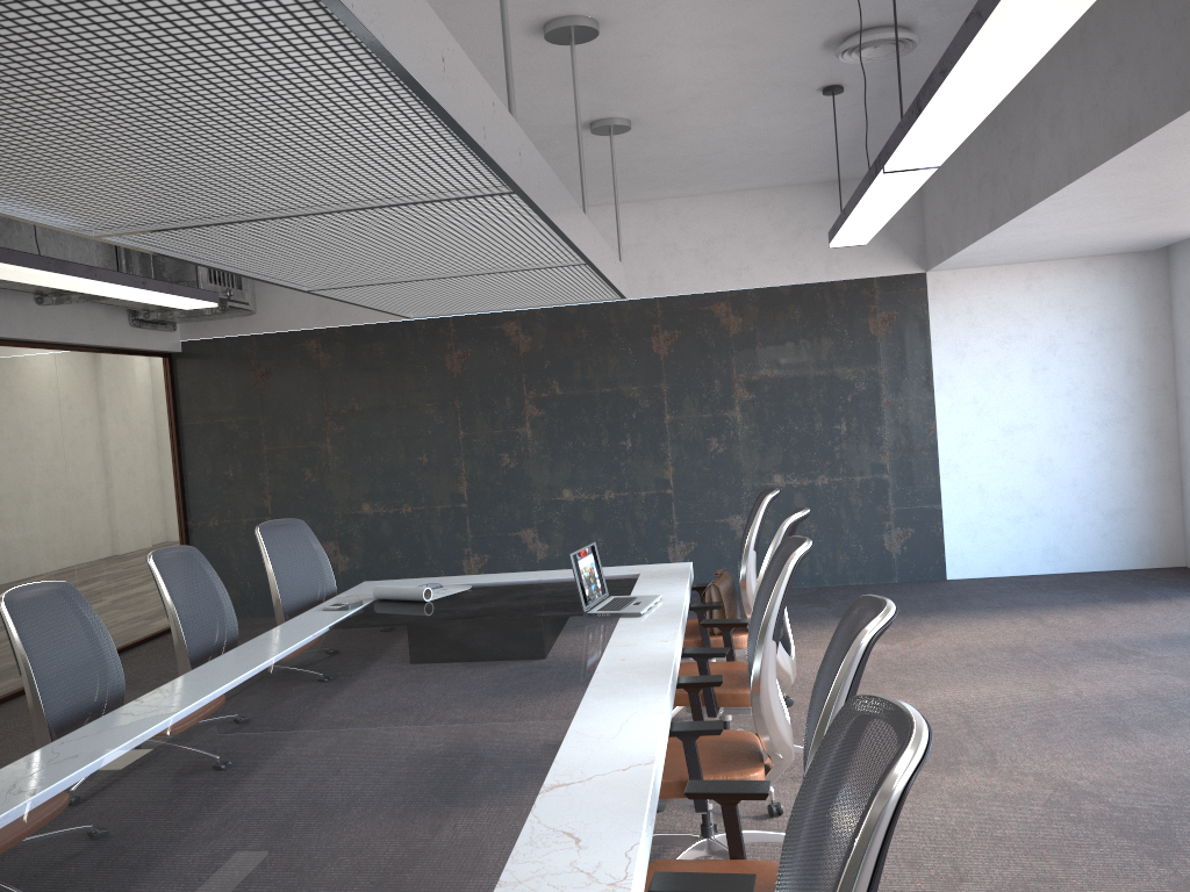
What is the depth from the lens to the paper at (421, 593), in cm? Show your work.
Edges: (372, 589), (469, 589)
True size across the view ≈ 50.6 cm
Apparent size = 469 - 372 = 97 px
Focal length ≈ 1030 px
Depth = focal length × true size / apparent size = 1030 × 50.6 / 97 = 537.3 cm
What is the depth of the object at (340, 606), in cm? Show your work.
Edges: (322, 609), (363, 604)
True size across the view ≈ 20.8 cm
Apparent size = √((363 - 322)² + (609 - 604)²) = 41 px
Depth = focal length × true size / apparent size = 1030 × 20.8 / 41 = 522.5 cm
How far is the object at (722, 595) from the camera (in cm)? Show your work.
Edges: (721, 569), (720, 618)
True size across the view ≈ 25.6 cm
Apparent size = √((721 - 720)² + (618 - 569)²) = 49 px
Depth = focal length × true size / apparent size = 1030 × 25.6 / 49 = 538.1 cm
